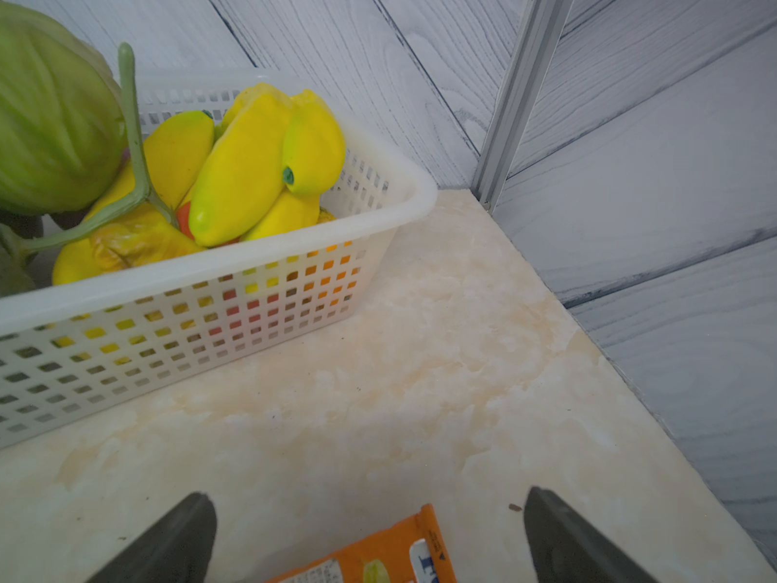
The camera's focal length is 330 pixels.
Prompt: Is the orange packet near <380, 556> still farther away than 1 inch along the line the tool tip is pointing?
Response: no

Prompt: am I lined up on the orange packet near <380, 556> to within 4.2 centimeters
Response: no

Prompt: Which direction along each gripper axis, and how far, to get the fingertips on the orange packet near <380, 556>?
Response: right by 0.3 centimeters, down by 5.4 centimeters, forward by 1.4 centimeters

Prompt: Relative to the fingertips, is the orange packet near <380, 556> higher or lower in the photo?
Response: lower

